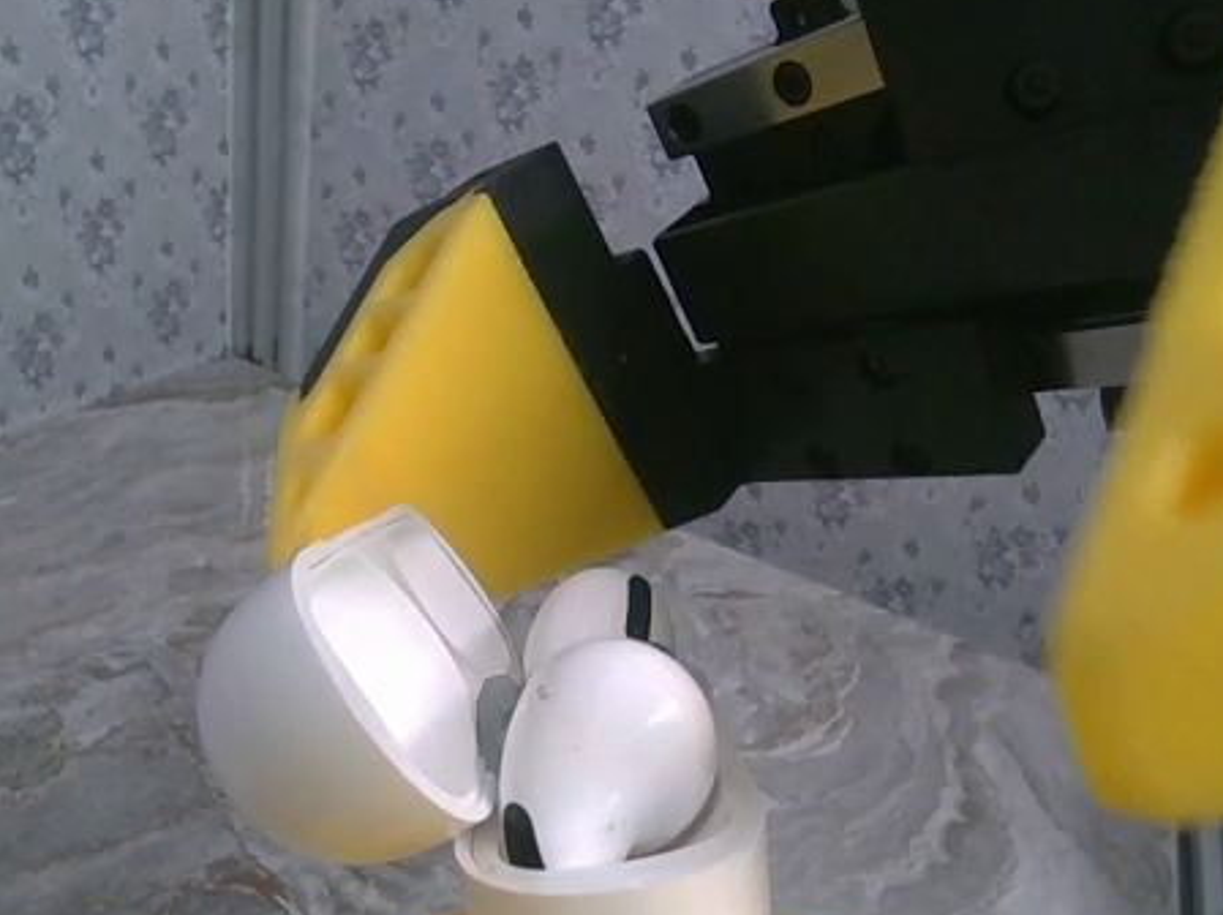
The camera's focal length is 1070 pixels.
- When the white earbud located at (614, 747) is pulled away from the lid located at (352, 665), which side of the white earbud located at (614, 747) goes last, right or left?
- Left.
- Going straight to the lid located at (352, 665) from the white earbud located at (614, 747), does the wrist move toward the image's left or right side?
- Left.
